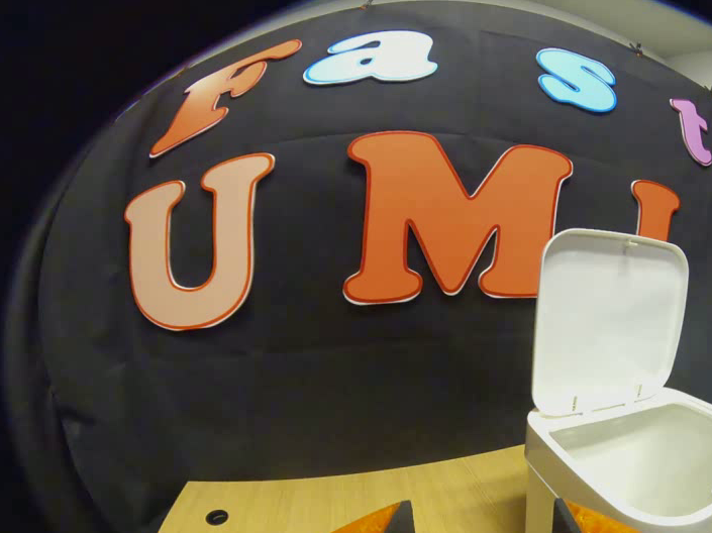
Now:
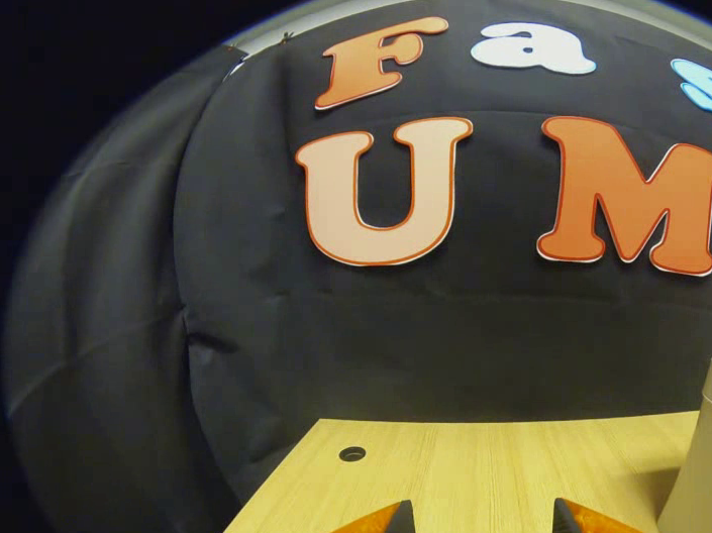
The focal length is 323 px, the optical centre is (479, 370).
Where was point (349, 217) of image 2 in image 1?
[164, 278]
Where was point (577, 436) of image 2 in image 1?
[431, 481]
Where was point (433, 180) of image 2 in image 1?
[233, 229]
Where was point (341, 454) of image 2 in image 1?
[208, 518]
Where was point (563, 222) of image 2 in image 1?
[370, 259]
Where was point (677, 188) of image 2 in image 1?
[508, 199]
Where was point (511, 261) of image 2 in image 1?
[323, 310]
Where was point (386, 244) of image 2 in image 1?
[197, 306]
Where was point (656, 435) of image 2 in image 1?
[514, 467]
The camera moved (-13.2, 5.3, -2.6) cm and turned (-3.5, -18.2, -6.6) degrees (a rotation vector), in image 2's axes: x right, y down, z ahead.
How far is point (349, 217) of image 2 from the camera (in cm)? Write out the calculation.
In image 1: (164, 278)
Lens distortion: too large to triangulate
Depth ≈ 44.5 cm
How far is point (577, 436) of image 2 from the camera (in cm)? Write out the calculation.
In image 1: (431, 481)
Lens distortion: too large to triangulate
Depth ≈ 64.4 cm
